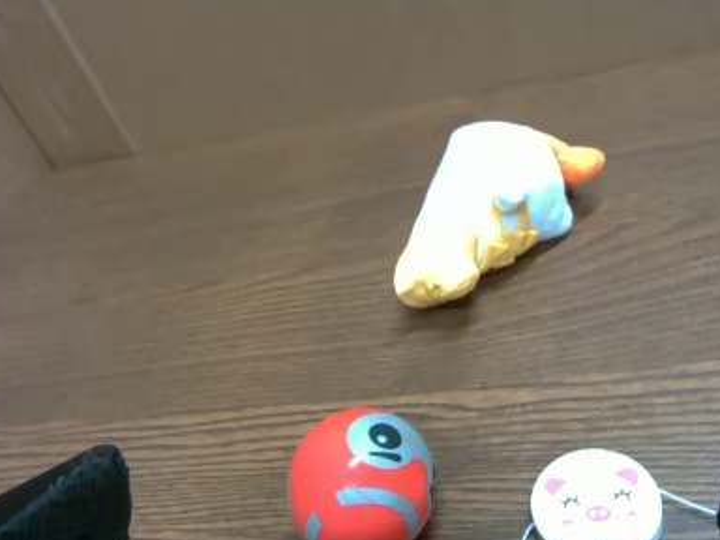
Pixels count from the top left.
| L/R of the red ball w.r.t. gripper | left |
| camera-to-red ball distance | 221mm |
